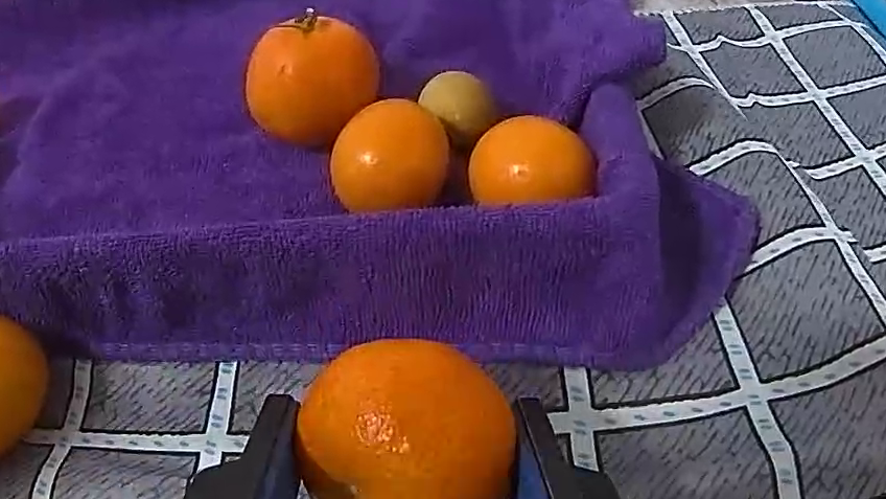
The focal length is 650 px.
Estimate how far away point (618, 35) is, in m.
0.17
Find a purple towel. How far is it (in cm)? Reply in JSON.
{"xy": [248, 235], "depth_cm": 13.5}
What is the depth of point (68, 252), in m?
0.14
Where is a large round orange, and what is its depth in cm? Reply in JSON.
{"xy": [404, 429], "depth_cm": 9.8}
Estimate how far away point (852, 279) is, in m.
0.14
